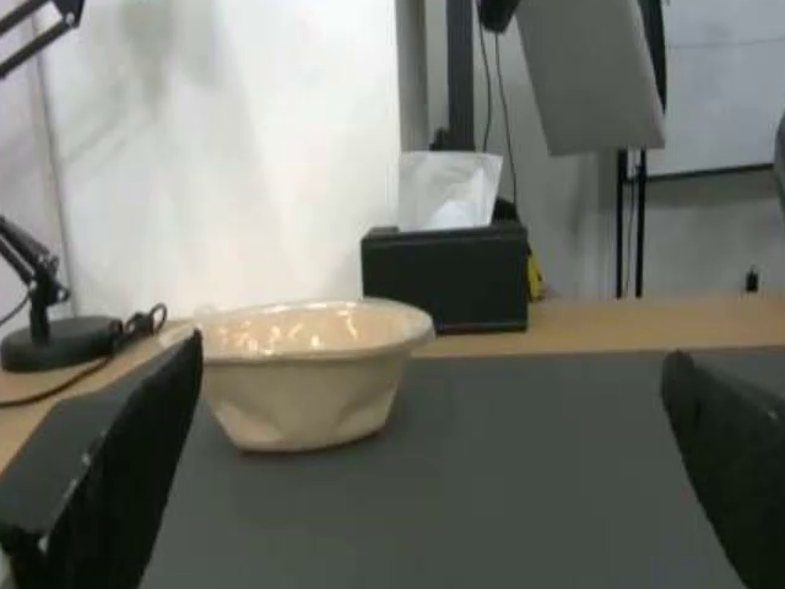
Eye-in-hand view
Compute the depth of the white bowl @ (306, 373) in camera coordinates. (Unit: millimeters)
Around 422 mm.
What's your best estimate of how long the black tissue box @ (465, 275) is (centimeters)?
It's about 19.4 cm long.
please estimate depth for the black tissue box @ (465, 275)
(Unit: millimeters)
Around 711 mm.
